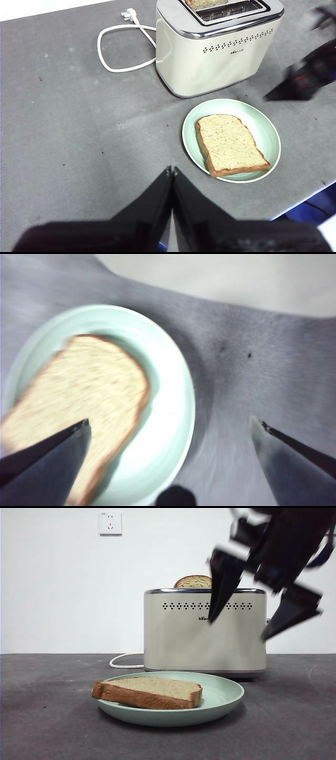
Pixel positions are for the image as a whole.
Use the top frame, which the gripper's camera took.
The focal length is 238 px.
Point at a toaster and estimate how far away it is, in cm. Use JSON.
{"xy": [209, 57], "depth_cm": 46.1}
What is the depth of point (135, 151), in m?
0.482
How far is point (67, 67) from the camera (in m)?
0.605
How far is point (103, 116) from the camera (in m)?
0.526
